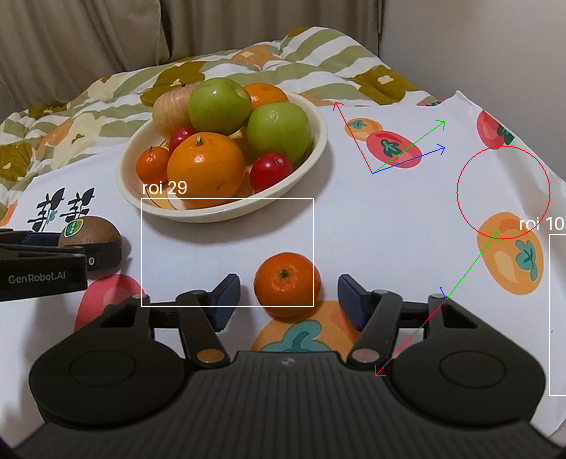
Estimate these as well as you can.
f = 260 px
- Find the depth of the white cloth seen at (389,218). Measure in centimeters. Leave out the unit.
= 19.8
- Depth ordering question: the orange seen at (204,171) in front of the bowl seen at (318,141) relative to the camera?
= Yep
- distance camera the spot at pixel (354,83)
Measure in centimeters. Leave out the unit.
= 71.1
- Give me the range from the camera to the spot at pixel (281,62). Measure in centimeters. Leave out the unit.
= 83.9
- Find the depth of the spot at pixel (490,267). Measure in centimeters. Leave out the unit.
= 16.1
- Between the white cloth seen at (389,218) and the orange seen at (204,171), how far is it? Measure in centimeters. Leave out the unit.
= 14.3
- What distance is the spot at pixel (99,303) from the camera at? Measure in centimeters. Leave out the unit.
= 16.0
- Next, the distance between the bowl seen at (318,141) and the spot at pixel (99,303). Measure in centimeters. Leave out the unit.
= 21.9
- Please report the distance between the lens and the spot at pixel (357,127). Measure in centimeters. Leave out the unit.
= 27.7
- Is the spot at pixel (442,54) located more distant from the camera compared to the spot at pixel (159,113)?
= Yep
